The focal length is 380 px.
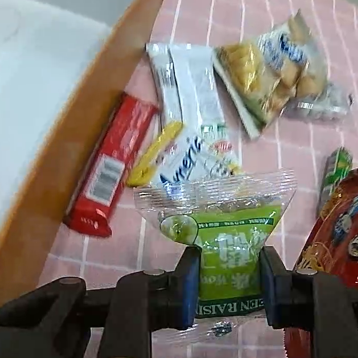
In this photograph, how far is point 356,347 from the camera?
6.2 centimetres

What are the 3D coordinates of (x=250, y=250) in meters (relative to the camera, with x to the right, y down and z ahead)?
(0.026, 0.027, 0.139)

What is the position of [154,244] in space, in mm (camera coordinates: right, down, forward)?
(-18, 46, 270)

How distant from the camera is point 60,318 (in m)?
0.08

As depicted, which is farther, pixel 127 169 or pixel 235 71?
pixel 235 71

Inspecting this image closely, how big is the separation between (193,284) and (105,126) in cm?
20.0

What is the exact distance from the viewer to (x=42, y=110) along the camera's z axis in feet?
0.96

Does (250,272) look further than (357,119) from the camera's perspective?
No

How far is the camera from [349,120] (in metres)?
0.39

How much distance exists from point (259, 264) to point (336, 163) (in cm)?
23.0

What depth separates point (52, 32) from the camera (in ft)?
1.09

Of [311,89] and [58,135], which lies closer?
[58,135]

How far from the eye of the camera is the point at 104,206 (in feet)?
0.85

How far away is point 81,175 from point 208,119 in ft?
0.39

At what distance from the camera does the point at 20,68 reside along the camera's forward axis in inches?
12.03

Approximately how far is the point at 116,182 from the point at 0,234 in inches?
5.42

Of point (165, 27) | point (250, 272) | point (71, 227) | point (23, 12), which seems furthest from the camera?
point (165, 27)

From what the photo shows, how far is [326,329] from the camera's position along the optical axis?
2.75 inches

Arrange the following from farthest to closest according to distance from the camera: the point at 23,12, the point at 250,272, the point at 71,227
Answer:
the point at 23,12 → the point at 71,227 → the point at 250,272

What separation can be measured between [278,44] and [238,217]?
0.767 feet

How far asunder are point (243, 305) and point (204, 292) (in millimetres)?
15

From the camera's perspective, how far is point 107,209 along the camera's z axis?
0.26 m

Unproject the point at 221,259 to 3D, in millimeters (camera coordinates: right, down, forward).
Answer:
(15, 30, 138)
